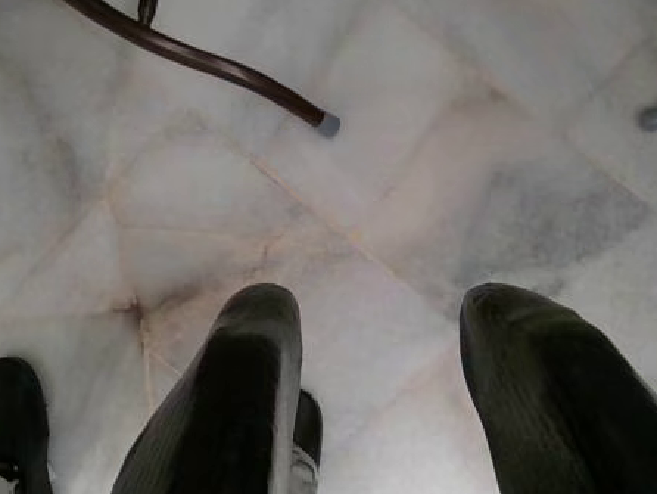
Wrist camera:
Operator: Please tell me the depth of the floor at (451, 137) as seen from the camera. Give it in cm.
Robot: 70.7 cm.
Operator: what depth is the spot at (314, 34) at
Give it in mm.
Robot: 737 mm.
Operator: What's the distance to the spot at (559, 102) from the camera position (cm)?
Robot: 72.0 cm.
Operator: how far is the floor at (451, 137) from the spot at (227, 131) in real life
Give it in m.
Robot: 0.264 m.
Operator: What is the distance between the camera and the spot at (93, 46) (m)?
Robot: 0.728 m.
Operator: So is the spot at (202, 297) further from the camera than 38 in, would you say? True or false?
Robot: False.
